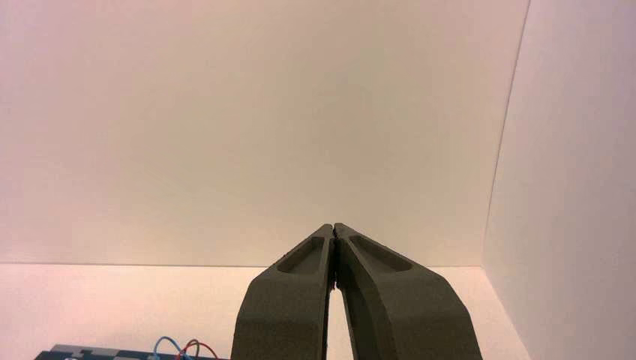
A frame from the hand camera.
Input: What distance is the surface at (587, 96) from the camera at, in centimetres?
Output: 38.1 cm
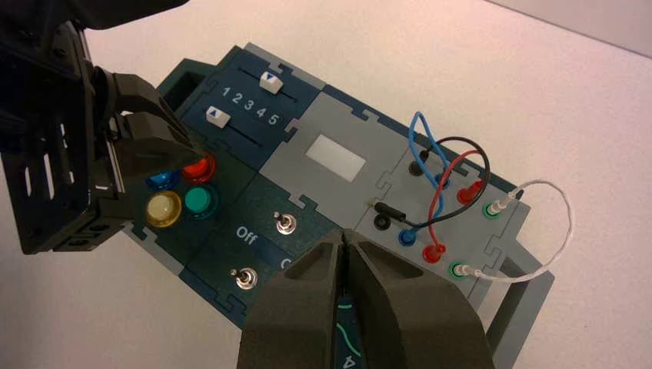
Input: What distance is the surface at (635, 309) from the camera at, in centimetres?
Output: 28.2 cm
